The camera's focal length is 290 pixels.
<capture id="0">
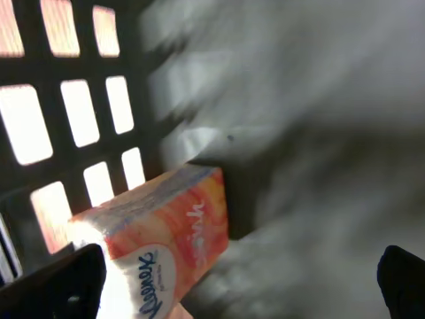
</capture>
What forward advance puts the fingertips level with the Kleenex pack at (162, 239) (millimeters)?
21 mm
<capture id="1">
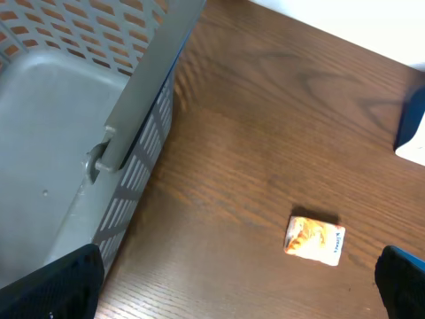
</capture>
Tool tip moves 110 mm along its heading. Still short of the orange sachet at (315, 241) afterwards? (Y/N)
Y
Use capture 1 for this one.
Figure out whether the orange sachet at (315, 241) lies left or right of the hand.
right
